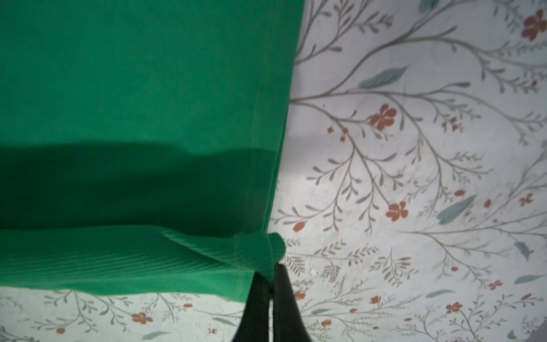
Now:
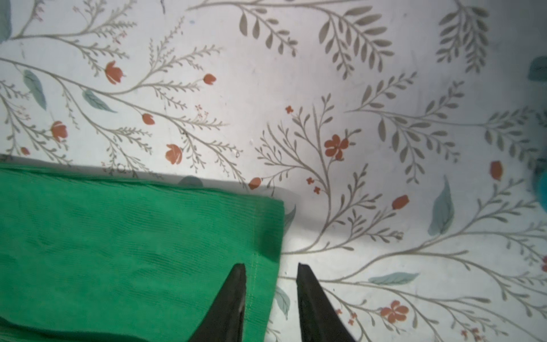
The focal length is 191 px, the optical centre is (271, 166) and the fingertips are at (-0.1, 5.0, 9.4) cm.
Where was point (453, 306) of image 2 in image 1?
[437, 98]
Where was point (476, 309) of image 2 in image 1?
[457, 96]
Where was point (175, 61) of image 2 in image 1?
out of view
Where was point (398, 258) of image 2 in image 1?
[389, 50]
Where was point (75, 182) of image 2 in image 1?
out of view
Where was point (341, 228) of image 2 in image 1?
[327, 23]
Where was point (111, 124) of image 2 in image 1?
out of view
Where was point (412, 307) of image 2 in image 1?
[400, 108]
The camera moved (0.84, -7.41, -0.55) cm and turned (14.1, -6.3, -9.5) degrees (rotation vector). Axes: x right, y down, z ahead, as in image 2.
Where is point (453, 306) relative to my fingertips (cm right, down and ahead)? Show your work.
Same point in image 1: (437, 98)
Lens distortion: small, but non-square pixels can throw off triangulation
Estimated depth ≈ 11.8 cm
Right of the camera ≈ 11.2 cm
Down from the camera ≈ 8.1 cm
From the fingertips = (right, down, depth) - fingertips = (11.2, 8.1, 11.8) - (-0.1, 5.0, 9.4) = (11.3, 3.1, 2.4) cm
Between the fingers? no
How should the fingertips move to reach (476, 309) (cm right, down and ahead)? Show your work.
Same point in image 1: (457, 96)
Lens distortion: small, but non-square pixels can throw off triangulation
Estimated depth ≈ 11.7 cm
Right of the camera ≈ 12.6 cm
Down from the camera ≈ 8.2 cm
From the fingertips = (right, down, depth) - fingertips = (12.6, 8.2, 11.7) - (-0.1, 5.0, 9.4) = (12.7, 3.2, 2.3) cm
Between the fingers? no
